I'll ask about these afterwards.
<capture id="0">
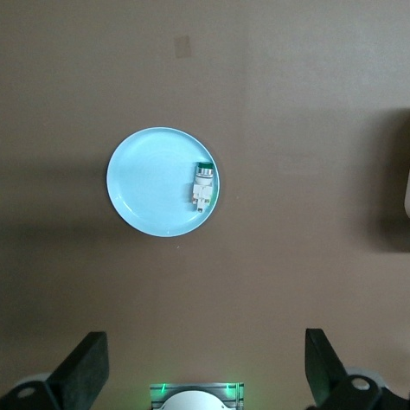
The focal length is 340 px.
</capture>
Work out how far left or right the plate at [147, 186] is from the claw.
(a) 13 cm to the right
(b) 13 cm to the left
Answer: (b)
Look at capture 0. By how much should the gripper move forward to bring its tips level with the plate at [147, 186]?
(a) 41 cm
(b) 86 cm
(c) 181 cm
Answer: (a)
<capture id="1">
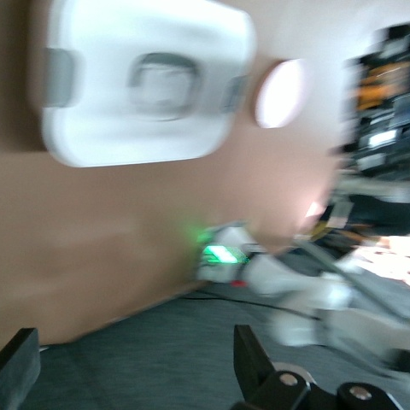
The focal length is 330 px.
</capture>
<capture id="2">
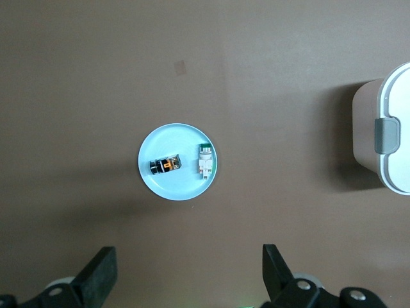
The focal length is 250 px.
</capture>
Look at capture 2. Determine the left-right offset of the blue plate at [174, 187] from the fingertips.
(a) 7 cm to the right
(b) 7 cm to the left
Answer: (b)
